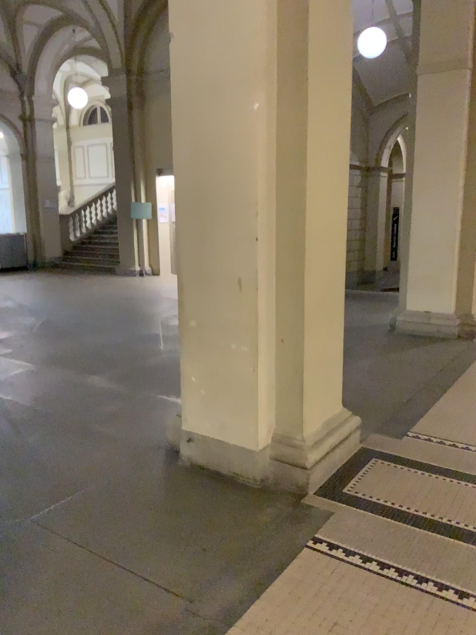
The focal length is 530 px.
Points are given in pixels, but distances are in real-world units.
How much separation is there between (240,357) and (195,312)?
39 centimetres

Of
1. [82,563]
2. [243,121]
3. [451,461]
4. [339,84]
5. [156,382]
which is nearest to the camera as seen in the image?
[82,563]

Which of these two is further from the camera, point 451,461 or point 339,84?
point 451,461

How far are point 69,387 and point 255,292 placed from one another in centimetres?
256

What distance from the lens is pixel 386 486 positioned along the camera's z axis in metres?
2.95

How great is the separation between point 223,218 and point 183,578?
1745mm

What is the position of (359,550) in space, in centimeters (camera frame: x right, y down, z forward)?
(54, 106, 238)

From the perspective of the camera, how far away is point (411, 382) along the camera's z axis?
15.4 ft

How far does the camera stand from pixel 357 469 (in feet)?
10.3

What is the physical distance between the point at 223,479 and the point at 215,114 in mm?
2017

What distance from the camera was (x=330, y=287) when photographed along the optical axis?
3.08 metres

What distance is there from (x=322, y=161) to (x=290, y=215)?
360 mm

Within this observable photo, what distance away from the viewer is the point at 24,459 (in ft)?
11.0

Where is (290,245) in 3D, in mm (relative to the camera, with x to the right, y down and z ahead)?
(279, -382, 2895)

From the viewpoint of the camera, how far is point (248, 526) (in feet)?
8.54

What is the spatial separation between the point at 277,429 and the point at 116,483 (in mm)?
972

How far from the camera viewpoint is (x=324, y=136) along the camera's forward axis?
9.48 ft

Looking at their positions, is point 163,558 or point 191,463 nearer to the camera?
point 163,558

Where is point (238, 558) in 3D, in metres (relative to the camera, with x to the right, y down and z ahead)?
(0.00, 1.07, 2.35)

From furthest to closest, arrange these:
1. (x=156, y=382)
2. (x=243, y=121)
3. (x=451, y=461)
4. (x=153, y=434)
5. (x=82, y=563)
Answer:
1. (x=156, y=382)
2. (x=153, y=434)
3. (x=451, y=461)
4. (x=243, y=121)
5. (x=82, y=563)

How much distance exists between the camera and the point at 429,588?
2.16 m

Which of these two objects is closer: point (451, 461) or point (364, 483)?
point (364, 483)

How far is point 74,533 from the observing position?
8.41 feet
